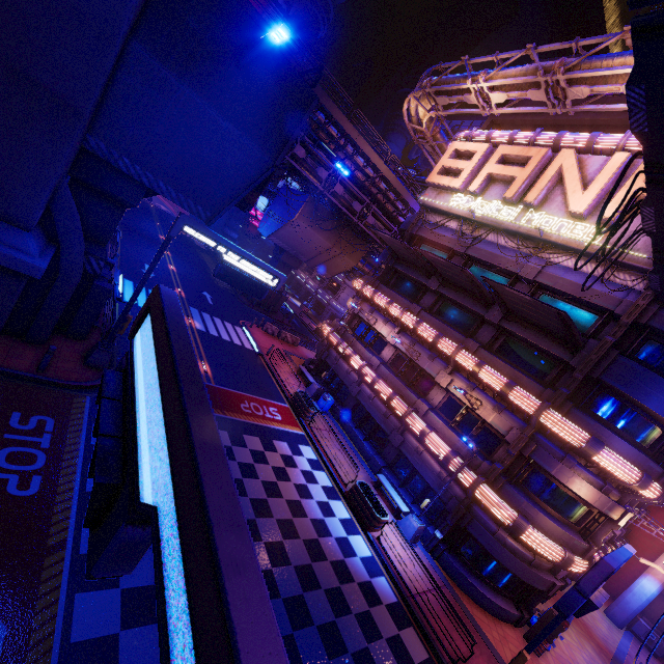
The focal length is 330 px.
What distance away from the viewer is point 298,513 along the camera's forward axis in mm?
13875

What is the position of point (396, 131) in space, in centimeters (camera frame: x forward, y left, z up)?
(6469, -1263, 3912)

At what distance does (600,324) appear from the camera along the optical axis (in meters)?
16.0

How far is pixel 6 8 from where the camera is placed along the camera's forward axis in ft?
24.7

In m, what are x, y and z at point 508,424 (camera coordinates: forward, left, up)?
(16.67, -8.88, -4.66)

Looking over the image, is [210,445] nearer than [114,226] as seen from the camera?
Yes

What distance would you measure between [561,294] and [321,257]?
26.9 m

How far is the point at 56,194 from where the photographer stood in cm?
1090

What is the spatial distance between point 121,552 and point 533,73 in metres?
26.3

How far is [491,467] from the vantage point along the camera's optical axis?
16266 millimetres

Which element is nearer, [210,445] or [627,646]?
[210,445]

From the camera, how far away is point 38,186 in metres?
9.55

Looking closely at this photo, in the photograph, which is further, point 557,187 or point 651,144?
point 557,187

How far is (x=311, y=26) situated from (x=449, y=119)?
32010 mm

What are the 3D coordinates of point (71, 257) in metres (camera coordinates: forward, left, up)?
(11.89, 9.35, 2.66)

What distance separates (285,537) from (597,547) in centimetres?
1454

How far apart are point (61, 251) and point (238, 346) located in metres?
14.8

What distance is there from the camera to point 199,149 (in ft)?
38.2

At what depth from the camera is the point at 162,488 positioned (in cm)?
251

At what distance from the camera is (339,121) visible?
26.4 metres

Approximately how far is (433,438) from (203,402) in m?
17.5

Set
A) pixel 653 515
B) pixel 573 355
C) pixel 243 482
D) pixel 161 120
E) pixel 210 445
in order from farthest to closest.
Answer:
pixel 653 515
pixel 573 355
pixel 243 482
pixel 161 120
pixel 210 445

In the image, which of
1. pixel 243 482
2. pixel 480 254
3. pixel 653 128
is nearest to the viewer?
pixel 653 128
